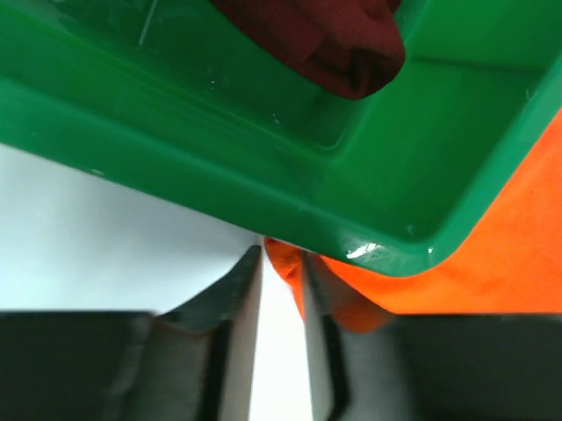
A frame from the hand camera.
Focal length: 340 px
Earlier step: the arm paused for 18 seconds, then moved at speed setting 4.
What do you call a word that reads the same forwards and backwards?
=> A word that reads the same both ways is called a palindrome.
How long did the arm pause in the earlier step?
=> The arm paused for 18 seconds.
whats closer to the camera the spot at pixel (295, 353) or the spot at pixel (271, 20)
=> spot at pixel (271, 20)
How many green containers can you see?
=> Just one
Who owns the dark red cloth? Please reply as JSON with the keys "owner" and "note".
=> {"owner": null, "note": "The photo can't show who owns the cloth."}
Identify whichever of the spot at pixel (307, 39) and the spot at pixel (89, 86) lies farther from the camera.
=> spot at pixel (307, 39)
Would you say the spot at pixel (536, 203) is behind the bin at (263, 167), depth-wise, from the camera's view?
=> Yes.
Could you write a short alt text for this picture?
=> A gripper reaches toward orange material beside a green bin with dark red cloth in it.
